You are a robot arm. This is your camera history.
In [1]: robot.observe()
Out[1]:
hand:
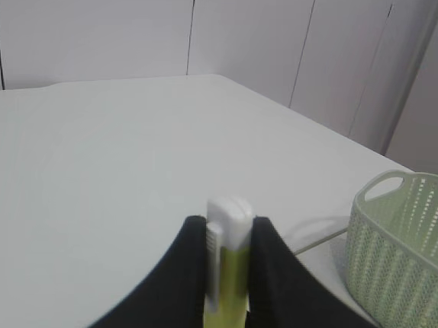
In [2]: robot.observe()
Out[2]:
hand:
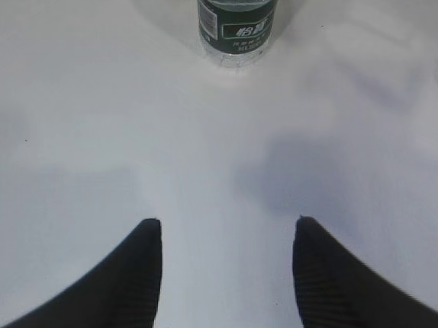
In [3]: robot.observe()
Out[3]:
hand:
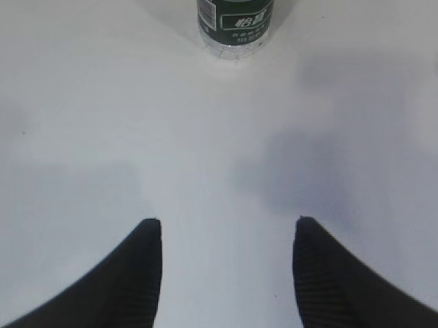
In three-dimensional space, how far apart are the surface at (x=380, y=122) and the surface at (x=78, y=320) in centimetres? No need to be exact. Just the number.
30
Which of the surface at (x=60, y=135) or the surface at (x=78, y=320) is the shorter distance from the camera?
surface at (x=78, y=320)
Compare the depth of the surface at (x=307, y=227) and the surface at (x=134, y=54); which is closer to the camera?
surface at (x=307, y=227)
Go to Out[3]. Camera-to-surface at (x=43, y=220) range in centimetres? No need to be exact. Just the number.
29
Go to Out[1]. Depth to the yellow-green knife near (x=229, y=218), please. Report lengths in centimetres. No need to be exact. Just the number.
11
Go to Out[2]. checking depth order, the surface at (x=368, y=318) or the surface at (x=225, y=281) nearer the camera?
surface at (x=368, y=318)
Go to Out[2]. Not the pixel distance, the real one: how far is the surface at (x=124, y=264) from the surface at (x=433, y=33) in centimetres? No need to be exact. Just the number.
36
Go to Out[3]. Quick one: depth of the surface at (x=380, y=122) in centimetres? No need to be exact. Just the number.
31
